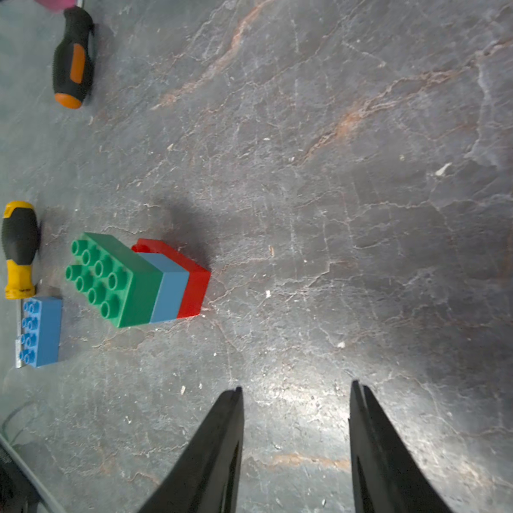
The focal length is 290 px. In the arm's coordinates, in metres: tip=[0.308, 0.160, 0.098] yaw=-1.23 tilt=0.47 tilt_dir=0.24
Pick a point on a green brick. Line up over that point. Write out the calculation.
Green brick: at (118, 280)
Where the gripper would land: (286, 338)
Gap right in the picture ≈ -0.097 m
Gap up in the picture ≈ 0.033 m
Picture right, in the arm's axes = (cos(yaw), sin(yaw)) = (cos(-1.23), sin(-1.23)) = (0.334, -0.942)
Picture up, in the arm's axes = (-sin(yaw), cos(yaw)) = (0.942, 0.334)
Move = gap right · picture right + gap up · picture up = -0.097 · (0.334, -0.942) + 0.033 · (0.942, 0.334) = (-0.001, 0.102) m
Goal = tip + move = (0.308, 0.160) + (-0.001, 0.102) = (0.307, 0.262) m
Distance to move = √((-0.001)² + 0.102²) = 0.102 m
Lined up already (within 0.02 m)? 0.102 ≥ 0.02, so no
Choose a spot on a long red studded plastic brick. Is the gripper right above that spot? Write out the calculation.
Long red studded plastic brick: at (147, 245)
Where the gripper would land: (286, 338)
Gap right in the picture ≈ -0.098 m
Gap up in the picture ≈ 0.053 m
Picture right, in the arm's axes = (cos(yaw), sin(yaw)) = (cos(-1.23), sin(-1.23)) = (0.334, -0.942)
Picture up, in the arm's axes = (-sin(yaw), cos(yaw)) = (0.942, 0.334)
Move = gap right · picture right + gap up · picture up = -0.098 · (0.334, -0.942) + 0.053 · (0.942, 0.334) = (0.017, 0.110) m
Goal = tip + move = (0.308, 0.160) + (0.017, 0.110) = (0.325, 0.270) m
Distance to move = √(0.017² + 0.110²) = 0.111 m
Lined up (within 0.02 m)? 0.111 ≥ 0.02, so no
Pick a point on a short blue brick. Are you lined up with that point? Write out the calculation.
Short blue brick: at (41, 308)
Where the gripper would land: (286, 338)
Gap right in the picture ≈ -0.258 m
Gap up in the picture ≈ -0.009 m, after correcting for the viewing angle (in raw pixels, the point is above the landing spot)
Picture right, in the arm's axes = (cos(yaw), sin(yaw)) = (cos(-1.23), sin(-1.23)) = (0.334, -0.942)
Picture up, in the arm's axes = (-sin(yaw), cos(yaw)) = (0.942, 0.334)
Move = gap right · picture right + gap up · picture up = -0.258 · (0.334, -0.942) + (-0.009) · (0.942, 0.334) = (-0.095, 0.240) m
Goal = tip + move = (0.308, 0.160) + (-0.095, 0.240) = (0.213, 0.400) m
Distance to move = √((-0.095)² + 0.240²) = 0.258 m
Lined up (within 0.02 m)? 0.258 ≥ 0.02, so no
